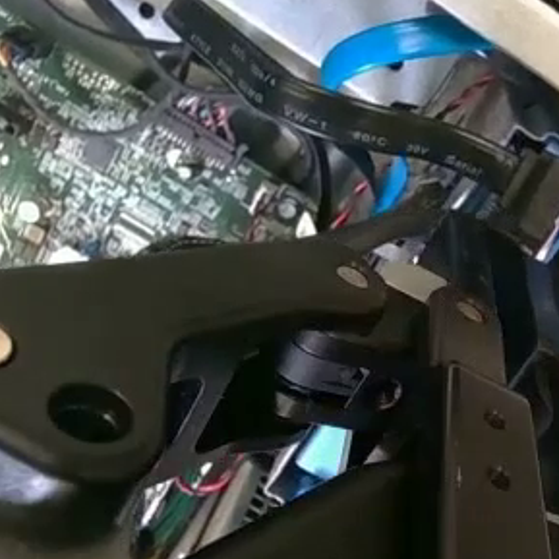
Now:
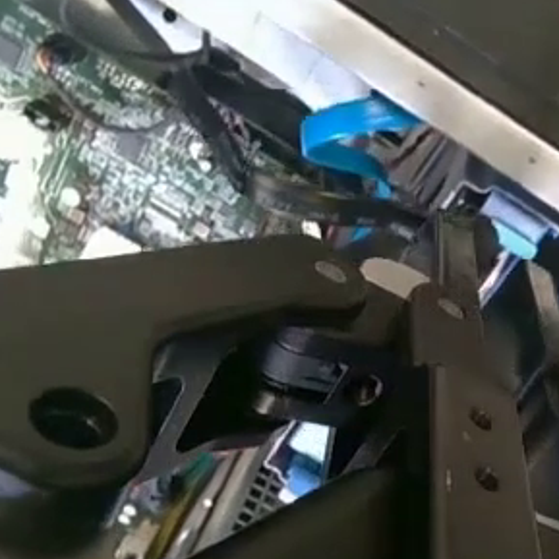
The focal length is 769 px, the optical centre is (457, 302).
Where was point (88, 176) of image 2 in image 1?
[49, 190]
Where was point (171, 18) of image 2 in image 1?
[147, 13]
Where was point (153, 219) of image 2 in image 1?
[123, 237]
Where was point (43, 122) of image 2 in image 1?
[0, 125]
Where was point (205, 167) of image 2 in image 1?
[185, 175]
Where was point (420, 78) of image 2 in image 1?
out of view
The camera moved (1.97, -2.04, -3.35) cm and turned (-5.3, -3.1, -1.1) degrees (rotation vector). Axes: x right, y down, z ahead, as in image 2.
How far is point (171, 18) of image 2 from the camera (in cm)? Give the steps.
Same point in image 1: (147, 13)
Lens distortion: small
With the camera's turn undone = (147, 13) rotated by (5.3, 3.1, 1.1) degrees = (189, -70)
Shift in y = -70 − 18 = -88 px
Pixels from centre = -70 − 302 = -372 px
Depth = (focal length × move down − pixels from centre × move ahead) / shift = (769 × (-2.04) − (-372) × (-3.35)) / (-88) = (-1568.76 − 1246.2) / (-88) = -2814.96 / (-88) = 32.0 cm
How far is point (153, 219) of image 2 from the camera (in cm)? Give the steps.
Same point in image 1: (123, 237)
Lens distortion: small
With the camera's turn undone = (123, 237) rotated by (5.3, 3.1, 1.1) degrees = (170, 161)
Shift in y = 161 − 219 = -58 px
Pixels from centre = 161 − 302 = -141 px
Depth = (focal length × move down − pixels from centre × move ahead) / shift = (769 × (-2.04) − (-141) × (-3.35)) / (-58) = (-1568.76 − 472.35) / (-58) = -2041.11 / (-58) = 35.2 cm
